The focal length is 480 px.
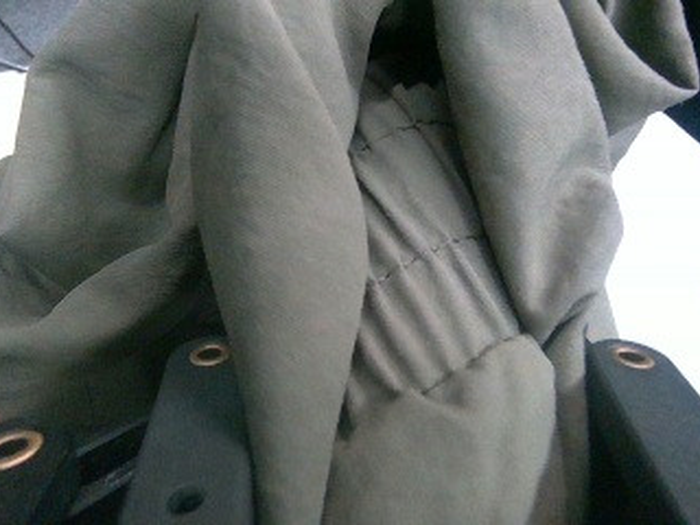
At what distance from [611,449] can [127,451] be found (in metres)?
0.07

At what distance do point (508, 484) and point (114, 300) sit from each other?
0.07 metres

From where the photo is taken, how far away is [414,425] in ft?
0.21

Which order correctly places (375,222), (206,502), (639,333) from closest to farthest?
(206,502)
(375,222)
(639,333)

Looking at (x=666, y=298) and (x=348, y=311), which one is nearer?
(x=348, y=311)

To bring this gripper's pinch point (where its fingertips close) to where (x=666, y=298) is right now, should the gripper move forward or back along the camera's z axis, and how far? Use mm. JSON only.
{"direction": "forward", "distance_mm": 319}

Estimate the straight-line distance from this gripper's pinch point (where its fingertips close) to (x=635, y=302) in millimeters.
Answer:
390

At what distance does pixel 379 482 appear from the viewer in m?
0.06

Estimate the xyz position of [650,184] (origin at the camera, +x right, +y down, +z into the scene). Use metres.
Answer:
(0.327, -0.085, 0.514)

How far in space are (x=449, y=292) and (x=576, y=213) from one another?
2.7 cm

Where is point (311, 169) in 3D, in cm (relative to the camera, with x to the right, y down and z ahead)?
(-0.5, -1.3, 6.5)

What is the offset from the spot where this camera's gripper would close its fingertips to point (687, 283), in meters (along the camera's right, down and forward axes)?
(0.314, 0.012, 0.338)

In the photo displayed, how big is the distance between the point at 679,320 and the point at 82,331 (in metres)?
0.48

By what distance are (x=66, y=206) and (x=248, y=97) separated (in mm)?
49

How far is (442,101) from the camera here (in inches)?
3.27

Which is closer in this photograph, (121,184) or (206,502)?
(206,502)

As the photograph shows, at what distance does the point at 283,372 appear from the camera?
0.204 feet

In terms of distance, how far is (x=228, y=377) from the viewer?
0.234 ft

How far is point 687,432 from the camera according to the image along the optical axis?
5.8 cm

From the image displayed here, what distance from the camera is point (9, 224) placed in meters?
0.09

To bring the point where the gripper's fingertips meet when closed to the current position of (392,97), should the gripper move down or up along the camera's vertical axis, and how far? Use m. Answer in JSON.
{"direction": "up", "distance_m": 0.037}

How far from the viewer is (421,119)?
82 millimetres

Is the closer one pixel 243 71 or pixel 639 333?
pixel 243 71

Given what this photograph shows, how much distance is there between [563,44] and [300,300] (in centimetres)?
6.2

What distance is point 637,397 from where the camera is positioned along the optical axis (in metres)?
0.06

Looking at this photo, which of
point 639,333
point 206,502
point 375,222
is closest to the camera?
point 206,502

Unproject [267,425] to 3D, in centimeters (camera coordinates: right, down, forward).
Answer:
(-1.1, 2.1, 6.1)
